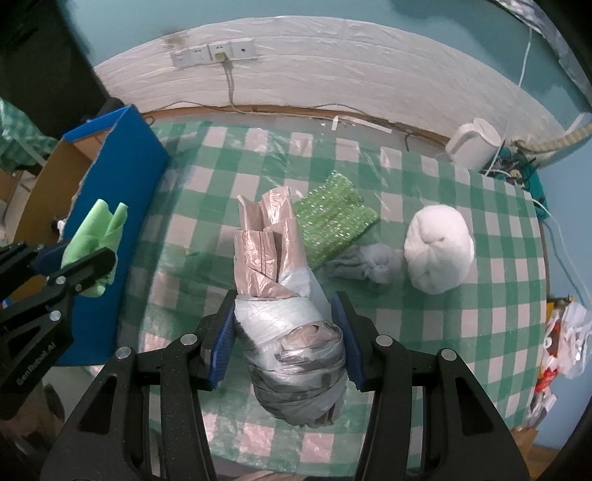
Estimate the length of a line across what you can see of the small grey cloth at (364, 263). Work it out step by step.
Actual span: about 3.6 cm
Opposite edges: (362, 280), (368, 244)
Apparent span = sqrt((368 - 362)^2 + (280 - 244)^2) = 36 px
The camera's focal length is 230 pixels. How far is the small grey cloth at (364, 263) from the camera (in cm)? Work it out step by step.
Depth = focal length * actual span / apparent span = 230 * 3.6 / 36 = 23.0 cm
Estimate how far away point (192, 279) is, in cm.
22.5
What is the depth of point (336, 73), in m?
0.59
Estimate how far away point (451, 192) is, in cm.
24.7
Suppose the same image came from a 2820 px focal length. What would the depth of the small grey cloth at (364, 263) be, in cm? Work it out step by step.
Depth = focal length * actual span / apparent span = 2820 * 3.6 / 36 = 282.0 cm
